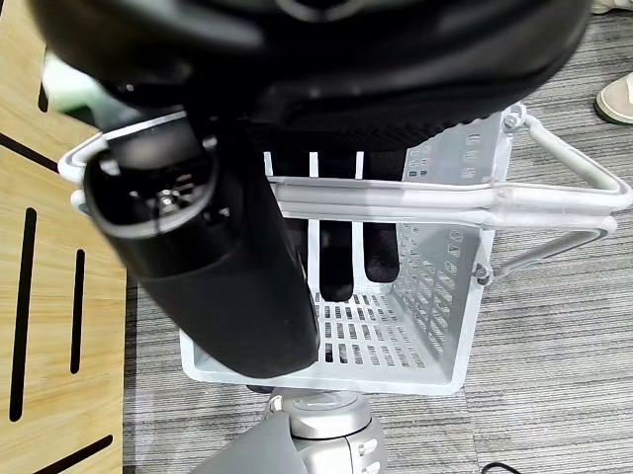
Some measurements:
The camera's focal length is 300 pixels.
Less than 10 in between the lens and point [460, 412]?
no
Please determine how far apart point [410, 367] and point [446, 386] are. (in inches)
1.4 in
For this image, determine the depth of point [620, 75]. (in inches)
25.8 in
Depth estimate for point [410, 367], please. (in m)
0.289 m
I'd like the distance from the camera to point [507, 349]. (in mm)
583 mm
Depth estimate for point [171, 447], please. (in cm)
63.3 cm
